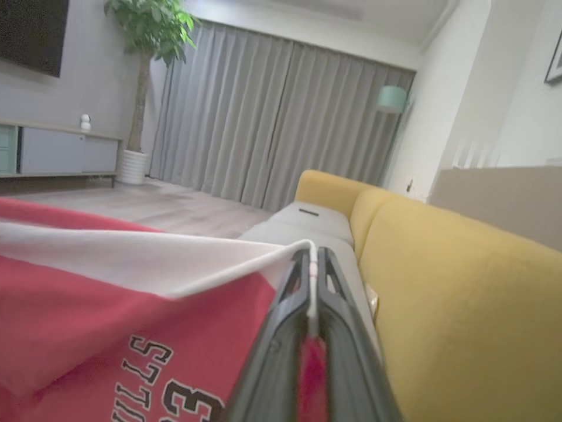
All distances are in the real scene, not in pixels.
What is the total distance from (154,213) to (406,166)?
2.18m

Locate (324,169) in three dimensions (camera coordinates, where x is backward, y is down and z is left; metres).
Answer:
(-3.687, -0.531, -0.559)

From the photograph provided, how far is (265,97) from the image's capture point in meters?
3.72

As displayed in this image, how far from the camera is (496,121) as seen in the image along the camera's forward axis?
61.18 inches

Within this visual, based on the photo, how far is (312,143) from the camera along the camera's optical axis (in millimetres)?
3682

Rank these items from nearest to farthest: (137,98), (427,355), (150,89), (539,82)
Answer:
1. (427,355)
2. (539,82)
3. (137,98)
4. (150,89)

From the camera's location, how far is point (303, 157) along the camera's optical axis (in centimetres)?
372.5

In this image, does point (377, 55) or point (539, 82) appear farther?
point (377, 55)

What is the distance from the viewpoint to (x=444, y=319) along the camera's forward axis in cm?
49.0

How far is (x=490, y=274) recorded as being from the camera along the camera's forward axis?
45.8cm

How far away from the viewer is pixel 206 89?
3.85 metres

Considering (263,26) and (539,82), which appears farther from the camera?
(263,26)

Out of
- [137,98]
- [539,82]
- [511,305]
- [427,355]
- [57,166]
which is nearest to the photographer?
[511,305]

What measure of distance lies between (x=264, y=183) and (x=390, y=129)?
1708 mm

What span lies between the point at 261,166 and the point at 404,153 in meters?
1.81

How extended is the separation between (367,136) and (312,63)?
1089 mm

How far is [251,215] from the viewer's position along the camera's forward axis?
330.9 centimetres

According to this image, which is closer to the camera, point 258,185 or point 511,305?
point 511,305

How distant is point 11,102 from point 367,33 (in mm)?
3412

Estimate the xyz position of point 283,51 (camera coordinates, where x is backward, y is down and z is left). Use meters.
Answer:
(-3.628, -1.909, -0.035)

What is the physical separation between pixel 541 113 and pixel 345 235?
3.774 ft

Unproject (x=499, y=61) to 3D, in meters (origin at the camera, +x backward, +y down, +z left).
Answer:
(-1.522, -0.838, -1.209)

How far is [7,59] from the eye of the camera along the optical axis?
2125mm
